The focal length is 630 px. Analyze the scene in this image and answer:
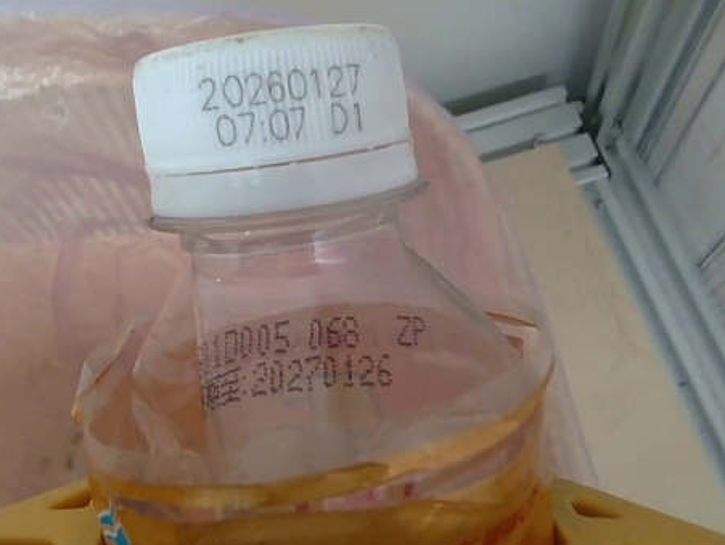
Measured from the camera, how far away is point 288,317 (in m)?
0.072

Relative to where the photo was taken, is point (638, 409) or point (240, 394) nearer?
point (240, 394)

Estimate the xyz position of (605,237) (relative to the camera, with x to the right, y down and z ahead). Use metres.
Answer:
(0.173, -0.025, 0.458)

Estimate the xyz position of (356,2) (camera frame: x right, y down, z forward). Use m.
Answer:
(-0.005, -0.184, 0.431)

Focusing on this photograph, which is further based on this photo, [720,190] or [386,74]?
[720,190]

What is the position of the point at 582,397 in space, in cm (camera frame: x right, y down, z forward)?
(13.9, 8.0, 40.6)

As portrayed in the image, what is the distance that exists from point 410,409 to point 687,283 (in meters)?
0.453

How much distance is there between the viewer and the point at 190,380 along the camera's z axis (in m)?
0.071

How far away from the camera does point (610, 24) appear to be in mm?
443

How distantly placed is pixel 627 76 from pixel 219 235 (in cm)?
45.2

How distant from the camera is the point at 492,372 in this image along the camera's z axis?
75 mm

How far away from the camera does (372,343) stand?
72mm

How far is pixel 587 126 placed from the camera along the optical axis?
1.690 feet

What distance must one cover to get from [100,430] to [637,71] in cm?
46.5

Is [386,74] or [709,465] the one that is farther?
[709,465]

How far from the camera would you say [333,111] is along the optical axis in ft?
0.238

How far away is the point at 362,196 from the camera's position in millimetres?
76

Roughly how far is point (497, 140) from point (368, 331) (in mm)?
454

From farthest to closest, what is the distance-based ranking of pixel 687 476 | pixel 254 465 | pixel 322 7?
pixel 322 7
pixel 687 476
pixel 254 465

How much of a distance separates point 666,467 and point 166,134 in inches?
15.61

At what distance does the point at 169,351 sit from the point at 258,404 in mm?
15

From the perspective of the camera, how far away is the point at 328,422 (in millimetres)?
65

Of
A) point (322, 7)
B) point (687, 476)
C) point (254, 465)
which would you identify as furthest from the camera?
point (322, 7)
